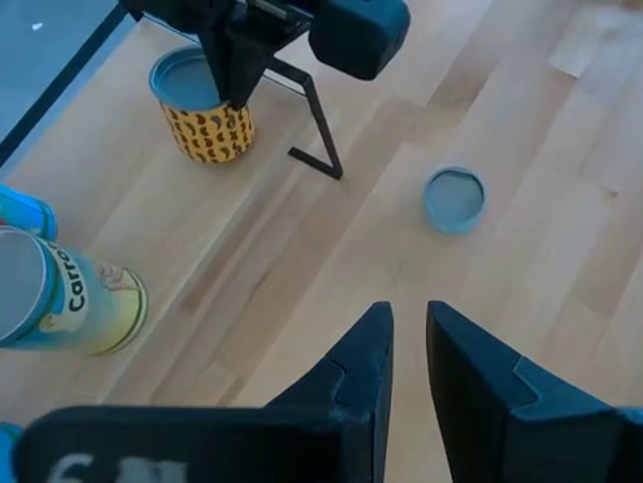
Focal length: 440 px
Question: In this wrist-cam shot, is the silver-topped can at (30, 297) on the left or the right side of the fingers?
Answer: Left.

Question: How far forward along the approach axis does the silver-topped can at (30, 297) sit relative to the gripper's fingertips, in cm?
Answer: About 11cm.

